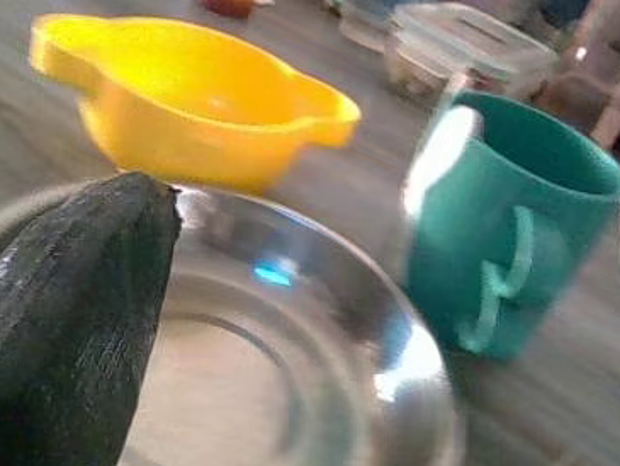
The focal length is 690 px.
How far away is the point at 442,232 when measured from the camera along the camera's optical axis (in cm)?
25.7

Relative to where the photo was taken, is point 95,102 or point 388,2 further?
point 388,2

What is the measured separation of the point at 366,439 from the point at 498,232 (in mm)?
85

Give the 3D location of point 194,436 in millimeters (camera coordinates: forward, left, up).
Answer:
(218, 35, -61)

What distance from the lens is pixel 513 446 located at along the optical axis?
0.865 feet

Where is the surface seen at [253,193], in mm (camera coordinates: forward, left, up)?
(306, 25, 18)

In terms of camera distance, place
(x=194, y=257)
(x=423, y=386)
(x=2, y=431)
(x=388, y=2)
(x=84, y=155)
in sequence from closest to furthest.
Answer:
(x=2, y=431), (x=423, y=386), (x=194, y=257), (x=84, y=155), (x=388, y=2)

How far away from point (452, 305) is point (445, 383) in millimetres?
40

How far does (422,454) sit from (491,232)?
0.081 m

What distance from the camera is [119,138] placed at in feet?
0.932

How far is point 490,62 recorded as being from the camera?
489mm

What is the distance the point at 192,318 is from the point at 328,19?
1.514ft

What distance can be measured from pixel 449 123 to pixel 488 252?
1.99 inches

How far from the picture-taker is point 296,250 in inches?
10.99

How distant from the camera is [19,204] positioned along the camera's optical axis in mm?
232

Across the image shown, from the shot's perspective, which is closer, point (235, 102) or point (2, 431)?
point (2, 431)

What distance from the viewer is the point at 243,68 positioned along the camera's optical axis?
35.3cm

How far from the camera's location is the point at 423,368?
236 millimetres

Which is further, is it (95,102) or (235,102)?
(235,102)

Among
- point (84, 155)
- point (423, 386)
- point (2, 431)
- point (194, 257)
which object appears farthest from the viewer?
point (84, 155)

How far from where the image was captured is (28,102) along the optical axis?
346mm

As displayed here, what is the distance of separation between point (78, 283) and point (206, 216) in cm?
20.7

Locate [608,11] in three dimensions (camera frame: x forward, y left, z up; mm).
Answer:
(536, -245, 181)
